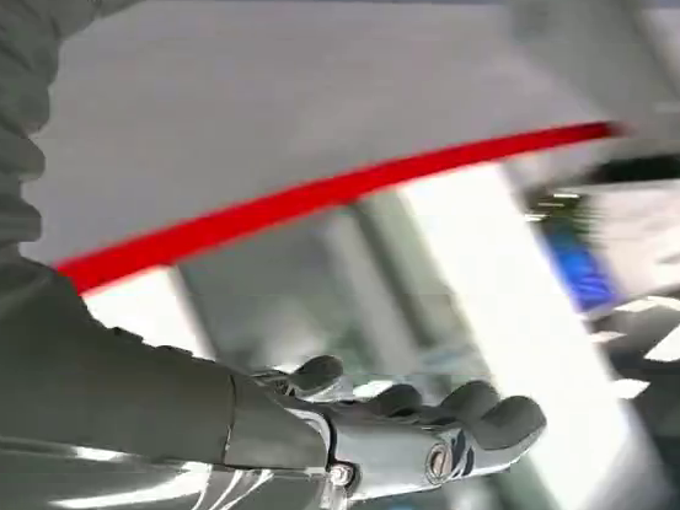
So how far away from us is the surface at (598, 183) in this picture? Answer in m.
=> 1.074
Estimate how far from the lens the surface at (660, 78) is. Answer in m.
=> 1.120
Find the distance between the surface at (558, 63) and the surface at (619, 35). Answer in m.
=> 0.143
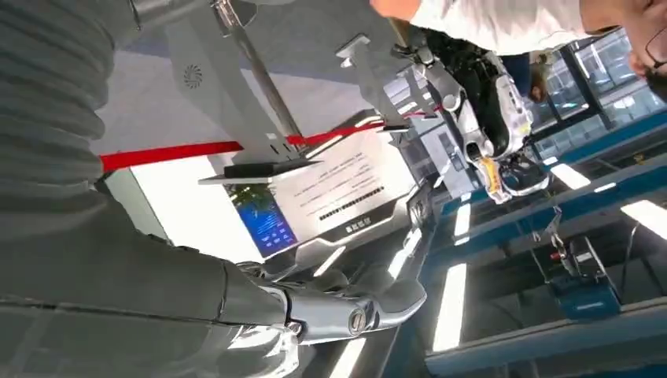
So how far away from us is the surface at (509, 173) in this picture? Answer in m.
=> 1.921
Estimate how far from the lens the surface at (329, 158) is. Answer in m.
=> 7.775
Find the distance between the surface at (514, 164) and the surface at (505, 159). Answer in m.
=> 0.068
